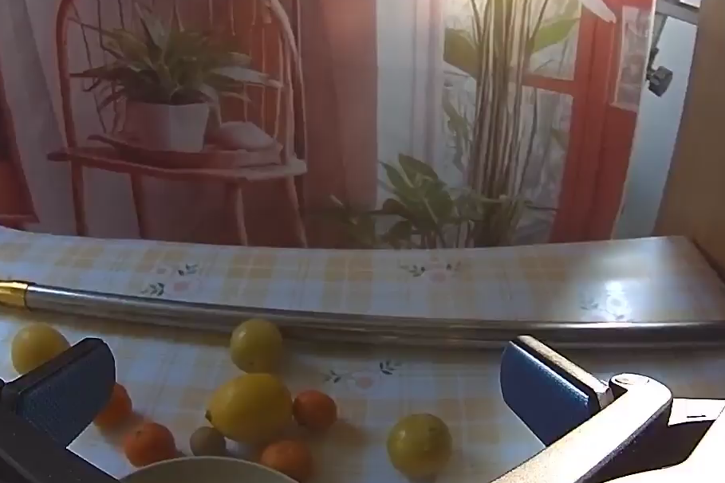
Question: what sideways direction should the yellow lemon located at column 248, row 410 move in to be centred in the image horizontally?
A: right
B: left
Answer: A

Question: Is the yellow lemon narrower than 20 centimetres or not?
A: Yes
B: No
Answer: A

